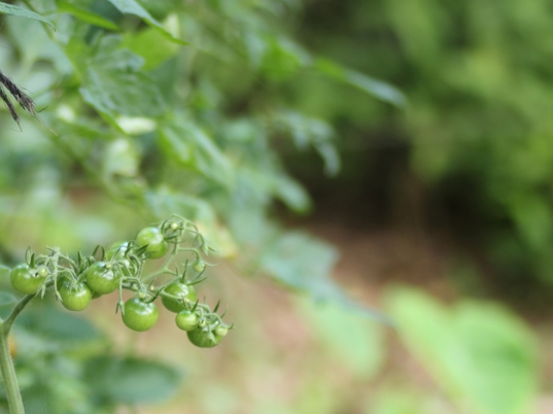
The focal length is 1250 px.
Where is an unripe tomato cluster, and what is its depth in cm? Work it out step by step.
Location: (133, 280)
Edges: (14, 268), (230, 326)
Apparent size = √((230 − 14)² + (326 − 268)²) = 224 px
Actual size ≈ 12.9 cm
Distance from the camera = focal length × actual size / apparent size = 1250 × 12.9 / 224 = 72.0 cm
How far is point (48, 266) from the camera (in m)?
0.72
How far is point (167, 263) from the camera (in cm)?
76.1
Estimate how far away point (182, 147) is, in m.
0.99
